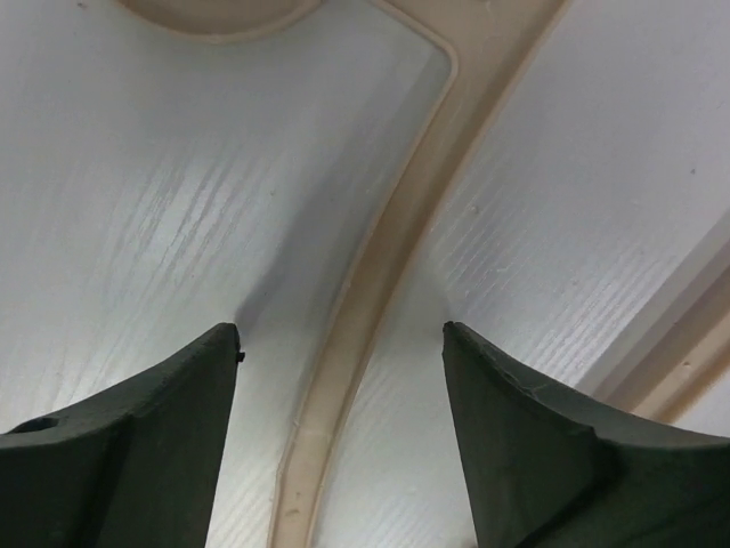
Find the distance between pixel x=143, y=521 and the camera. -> Approx. 7.8cm
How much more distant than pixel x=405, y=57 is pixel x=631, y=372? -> Approx. 2.9cm
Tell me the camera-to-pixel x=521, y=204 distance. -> Approx. 13.9cm
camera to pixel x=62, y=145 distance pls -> Approx. 13.4cm
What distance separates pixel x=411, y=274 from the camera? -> Approx. 14.5cm
